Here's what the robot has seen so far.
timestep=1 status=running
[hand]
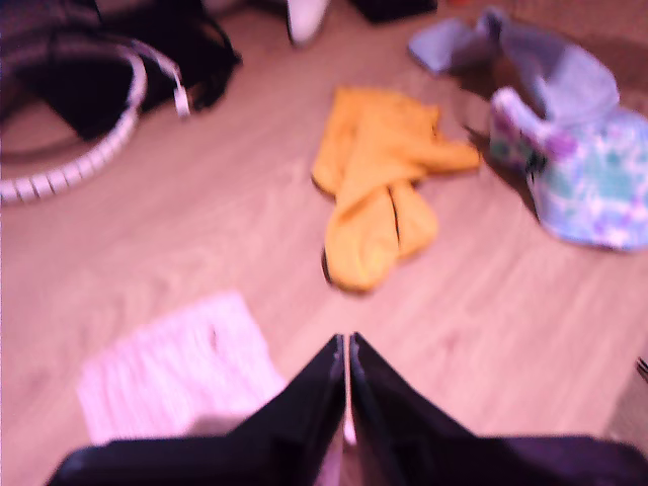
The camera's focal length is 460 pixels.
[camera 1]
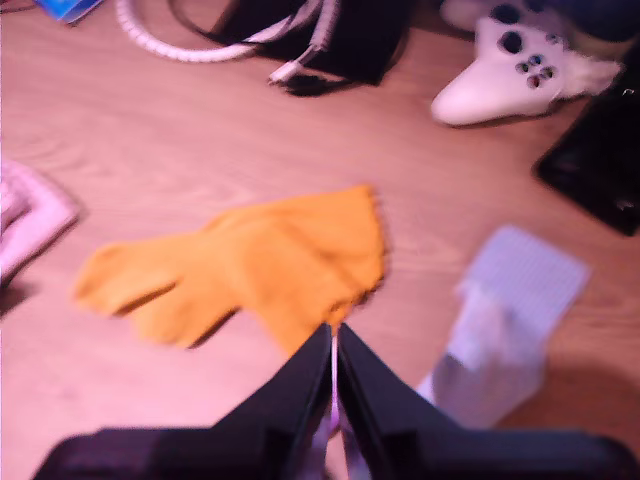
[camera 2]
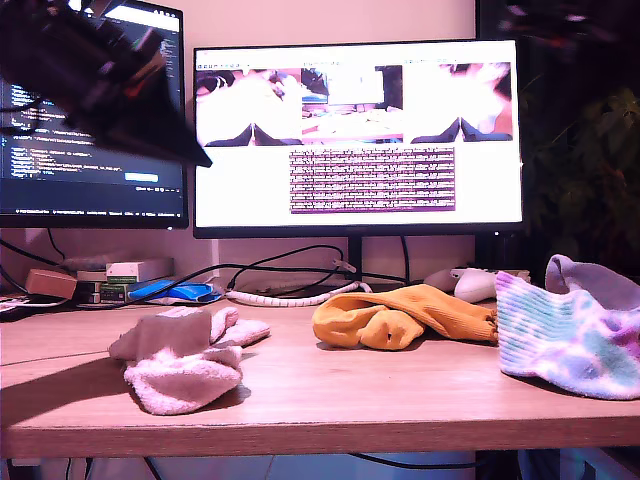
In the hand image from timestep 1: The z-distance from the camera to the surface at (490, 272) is 33.5cm.
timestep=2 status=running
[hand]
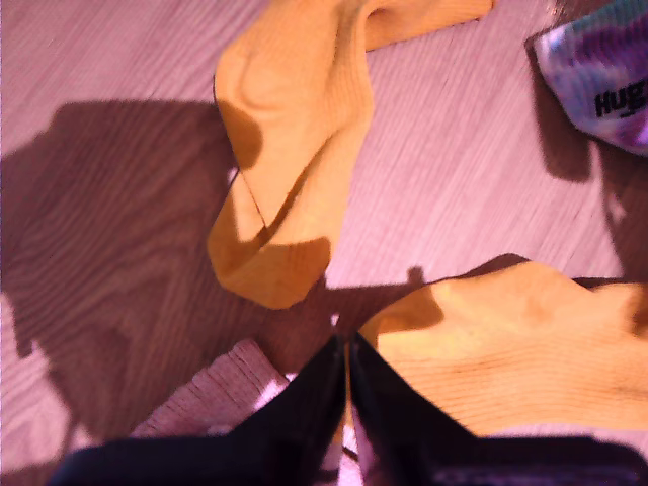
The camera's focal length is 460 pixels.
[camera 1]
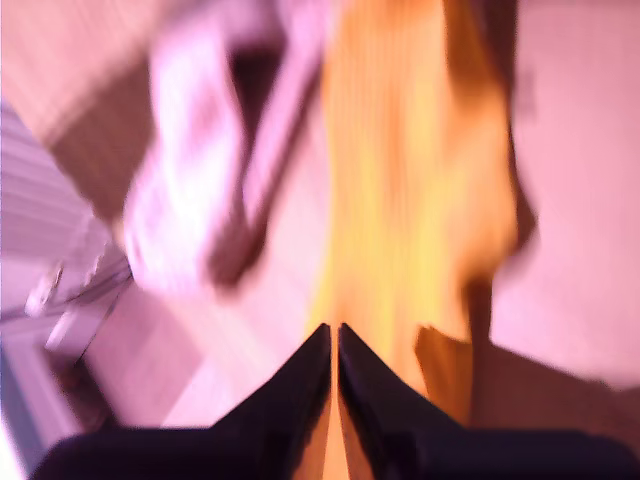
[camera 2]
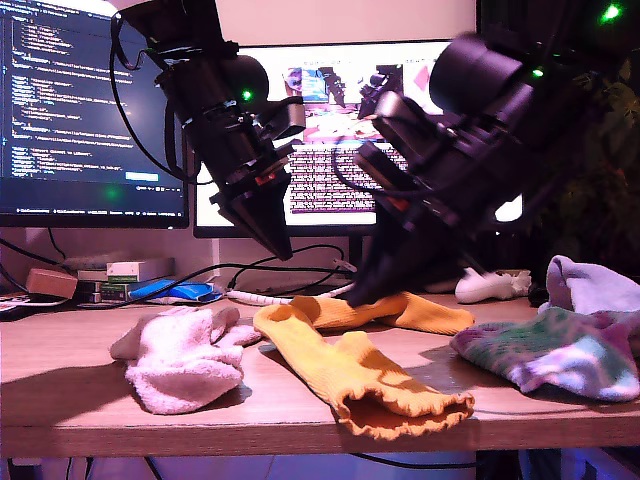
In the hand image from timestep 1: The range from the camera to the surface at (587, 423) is 27.1cm.
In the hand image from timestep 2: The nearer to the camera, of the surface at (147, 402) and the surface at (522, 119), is the surface at (147, 402).
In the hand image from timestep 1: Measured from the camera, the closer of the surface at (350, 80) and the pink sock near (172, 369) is the pink sock near (172, 369).
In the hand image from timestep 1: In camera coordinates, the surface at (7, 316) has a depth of 31.5cm.
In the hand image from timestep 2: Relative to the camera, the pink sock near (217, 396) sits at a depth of 19.3cm.
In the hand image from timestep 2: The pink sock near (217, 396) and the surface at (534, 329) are 14.5cm apart.
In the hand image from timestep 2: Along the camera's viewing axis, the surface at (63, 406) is 19.9cm out.
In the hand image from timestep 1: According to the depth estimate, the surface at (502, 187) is 38.7cm from the camera.
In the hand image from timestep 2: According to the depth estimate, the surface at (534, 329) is 21.2cm from the camera.
